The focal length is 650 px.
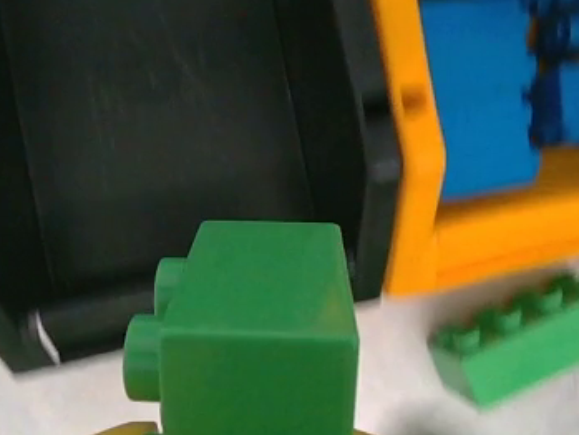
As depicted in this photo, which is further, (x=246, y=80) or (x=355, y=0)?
(x=246, y=80)

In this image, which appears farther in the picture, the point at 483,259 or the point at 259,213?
the point at 259,213

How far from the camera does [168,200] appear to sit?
23.3 centimetres

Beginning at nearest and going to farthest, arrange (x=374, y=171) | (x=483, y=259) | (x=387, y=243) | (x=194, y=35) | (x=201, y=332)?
1. (x=201, y=332)
2. (x=374, y=171)
3. (x=387, y=243)
4. (x=483, y=259)
5. (x=194, y=35)

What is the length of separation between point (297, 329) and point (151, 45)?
0.191 metres

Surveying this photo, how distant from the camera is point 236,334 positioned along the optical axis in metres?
0.062

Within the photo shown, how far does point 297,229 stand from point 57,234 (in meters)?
0.162

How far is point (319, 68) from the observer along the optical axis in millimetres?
194

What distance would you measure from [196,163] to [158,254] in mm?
36

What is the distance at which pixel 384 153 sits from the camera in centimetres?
16.6

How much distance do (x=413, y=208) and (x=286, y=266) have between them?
10.9 centimetres

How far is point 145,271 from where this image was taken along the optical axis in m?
0.231

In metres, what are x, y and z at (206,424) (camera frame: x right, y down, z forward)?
(-0.008, 0.021, 0.065)

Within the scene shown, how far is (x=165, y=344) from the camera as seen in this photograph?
62mm

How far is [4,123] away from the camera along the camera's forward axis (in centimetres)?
20.5

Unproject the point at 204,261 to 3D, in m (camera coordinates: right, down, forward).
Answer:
(-0.010, 0.005, 0.077)

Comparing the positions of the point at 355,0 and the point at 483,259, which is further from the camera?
the point at 483,259

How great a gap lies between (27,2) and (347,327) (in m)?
0.210

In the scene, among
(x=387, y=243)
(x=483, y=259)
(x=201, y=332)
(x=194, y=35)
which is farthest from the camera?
(x=194, y=35)

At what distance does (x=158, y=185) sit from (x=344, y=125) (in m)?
0.083

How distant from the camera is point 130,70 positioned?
0.758 ft

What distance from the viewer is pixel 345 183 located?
188 millimetres

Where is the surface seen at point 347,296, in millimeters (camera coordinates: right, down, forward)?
(6, 8, 71)
